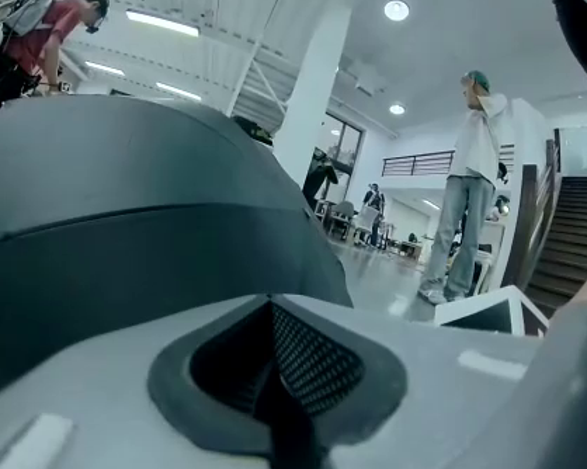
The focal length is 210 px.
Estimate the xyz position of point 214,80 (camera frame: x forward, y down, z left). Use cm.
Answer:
(373.2, -341.4, 174.0)

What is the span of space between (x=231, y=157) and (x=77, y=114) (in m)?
0.203

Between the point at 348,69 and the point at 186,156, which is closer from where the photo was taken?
the point at 186,156

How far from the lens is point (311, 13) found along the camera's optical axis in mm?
1675

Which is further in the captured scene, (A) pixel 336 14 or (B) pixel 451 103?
(B) pixel 451 103

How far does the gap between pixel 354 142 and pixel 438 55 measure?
4186mm

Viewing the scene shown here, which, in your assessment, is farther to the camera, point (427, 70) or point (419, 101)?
point (419, 101)

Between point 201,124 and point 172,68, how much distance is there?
5.391m

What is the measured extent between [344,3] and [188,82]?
13.519 ft

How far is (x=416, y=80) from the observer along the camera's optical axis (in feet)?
15.047

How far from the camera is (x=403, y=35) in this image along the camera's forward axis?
320.8cm

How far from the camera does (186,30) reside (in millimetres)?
1797

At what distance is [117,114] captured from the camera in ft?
0.557

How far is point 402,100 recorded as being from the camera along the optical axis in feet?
18.602

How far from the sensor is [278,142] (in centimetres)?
153.1

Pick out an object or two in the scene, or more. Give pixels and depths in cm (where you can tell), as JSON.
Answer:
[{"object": "umbrella", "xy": [97, 208]}, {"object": "white pillar", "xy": [306, 104], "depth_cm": 147.0}]

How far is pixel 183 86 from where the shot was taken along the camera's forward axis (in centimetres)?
378.6

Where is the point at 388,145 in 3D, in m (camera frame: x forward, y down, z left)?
(7.574, -3.334, -3.800)
